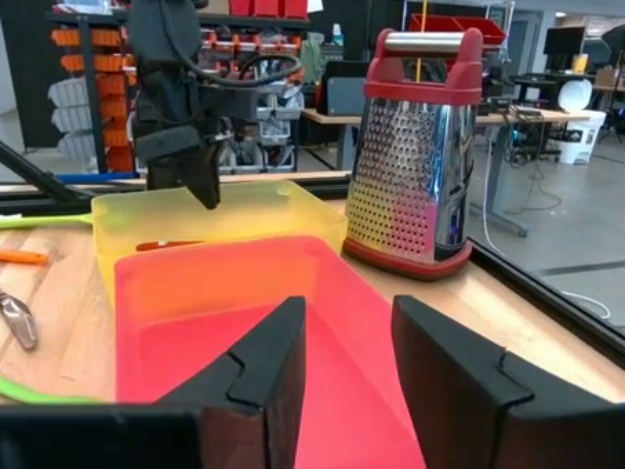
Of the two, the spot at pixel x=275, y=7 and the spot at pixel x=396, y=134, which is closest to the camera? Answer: spot at pixel x=396, y=134
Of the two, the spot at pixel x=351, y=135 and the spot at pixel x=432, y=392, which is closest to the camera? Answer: spot at pixel x=432, y=392
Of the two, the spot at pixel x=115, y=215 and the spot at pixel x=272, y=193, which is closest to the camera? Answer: spot at pixel x=115, y=215
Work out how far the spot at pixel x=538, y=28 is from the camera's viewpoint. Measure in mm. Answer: 4921
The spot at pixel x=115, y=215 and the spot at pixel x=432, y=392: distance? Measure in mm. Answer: 513
